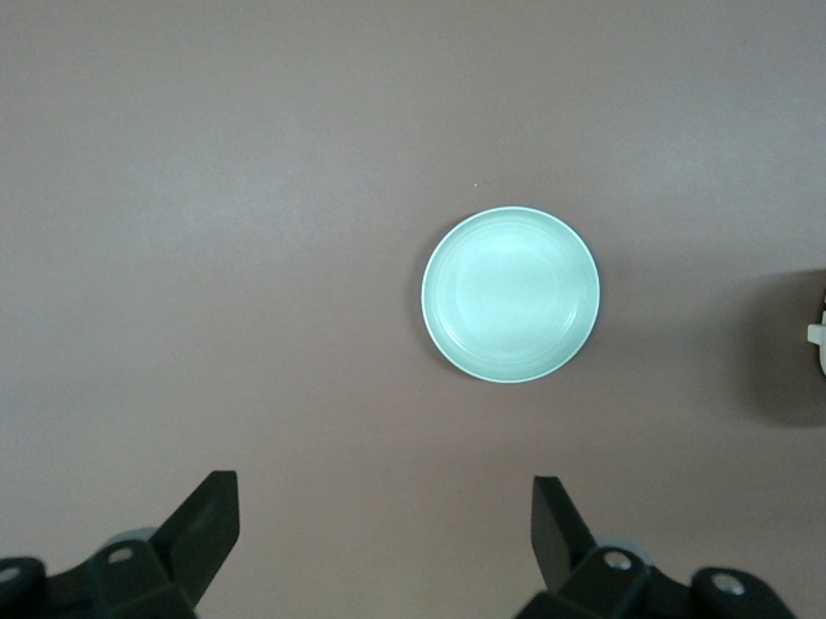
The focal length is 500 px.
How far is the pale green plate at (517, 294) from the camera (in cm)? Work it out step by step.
Physical span ≈ 18.4 cm
Edges: (422, 294), (599, 294)
Span in pixels = 599 - 422 = 177 px
Distance from the camera = focal length · physical span / span in pixels = 500 · 18.4 / 177 = 52.0 cm
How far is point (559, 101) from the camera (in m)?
0.510
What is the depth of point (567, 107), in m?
0.510
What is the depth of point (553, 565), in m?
0.117
